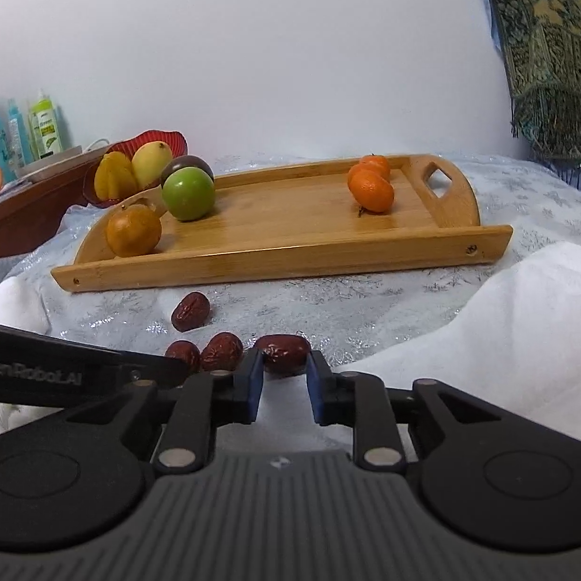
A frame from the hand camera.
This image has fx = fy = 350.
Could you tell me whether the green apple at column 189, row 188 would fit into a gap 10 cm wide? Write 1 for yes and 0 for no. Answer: 1
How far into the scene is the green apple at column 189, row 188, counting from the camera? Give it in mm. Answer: The depth of the green apple at column 189, row 188 is 356 mm.
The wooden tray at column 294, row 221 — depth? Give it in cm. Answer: Looking through the camera, the wooden tray at column 294, row 221 is about 32.5 cm away.
